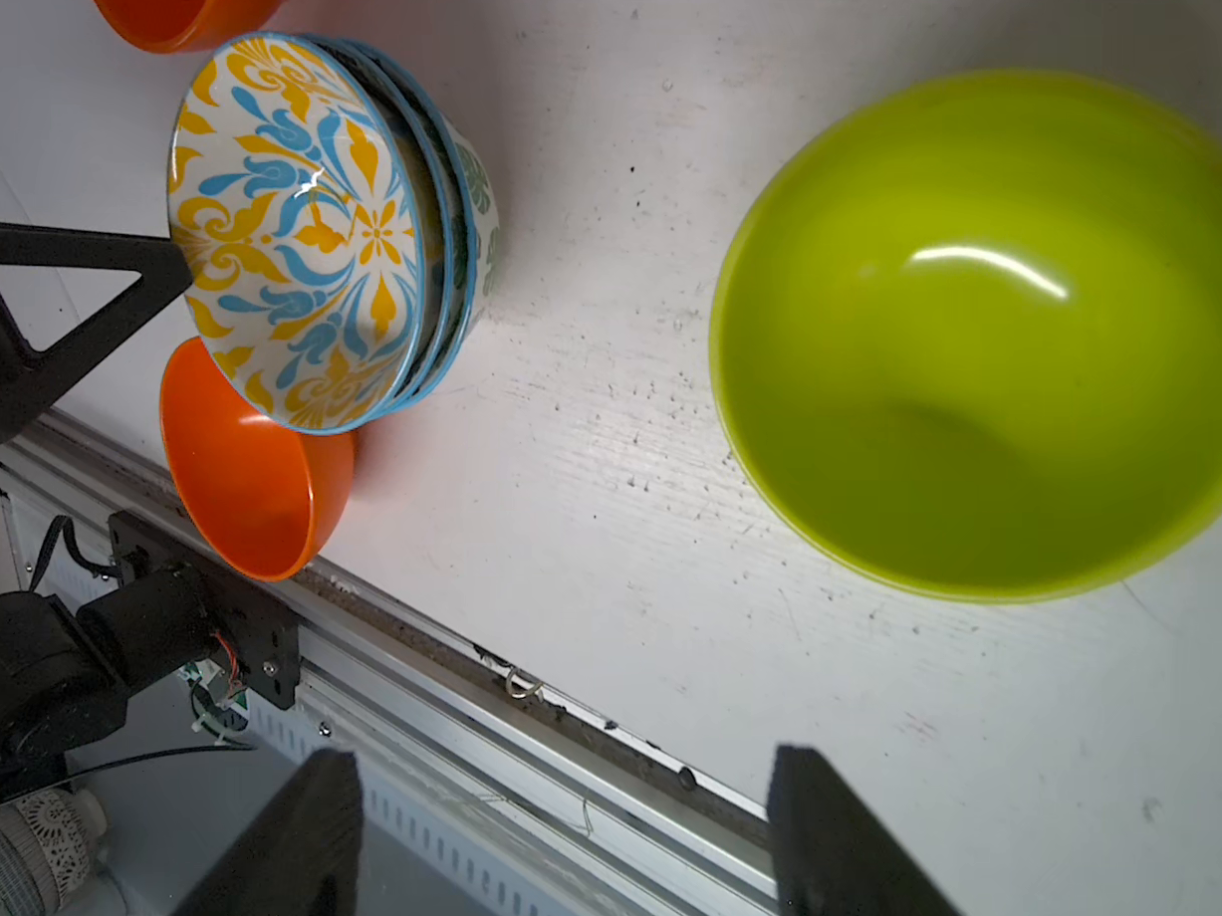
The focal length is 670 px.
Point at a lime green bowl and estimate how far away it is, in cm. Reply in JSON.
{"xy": [1008, 316], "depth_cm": 18.0}
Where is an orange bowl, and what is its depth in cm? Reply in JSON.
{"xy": [264, 481], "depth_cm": 34.5}
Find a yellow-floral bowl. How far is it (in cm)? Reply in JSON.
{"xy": [297, 207], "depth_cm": 25.6}
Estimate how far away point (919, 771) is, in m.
0.24
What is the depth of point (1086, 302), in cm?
16.7
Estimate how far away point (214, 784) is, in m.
0.53
